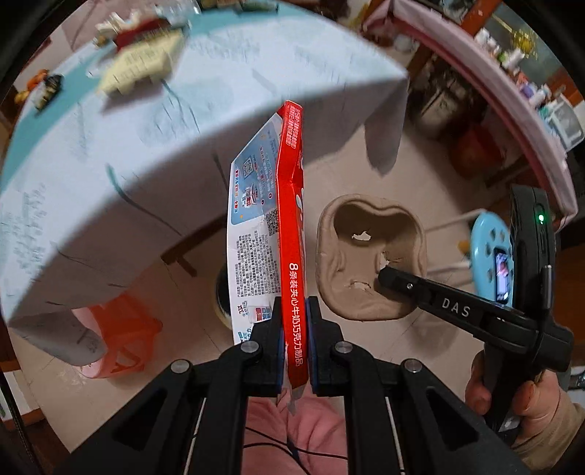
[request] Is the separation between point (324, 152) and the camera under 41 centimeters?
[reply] yes
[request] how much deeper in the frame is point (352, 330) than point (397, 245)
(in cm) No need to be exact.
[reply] about 59 centimeters
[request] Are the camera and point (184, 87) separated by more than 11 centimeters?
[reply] yes
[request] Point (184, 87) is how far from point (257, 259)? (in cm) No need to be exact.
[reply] about 19 centimeters
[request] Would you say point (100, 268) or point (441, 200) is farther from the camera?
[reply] point (441, 200)
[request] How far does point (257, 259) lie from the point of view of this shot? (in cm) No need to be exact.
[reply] about 13 centimeters
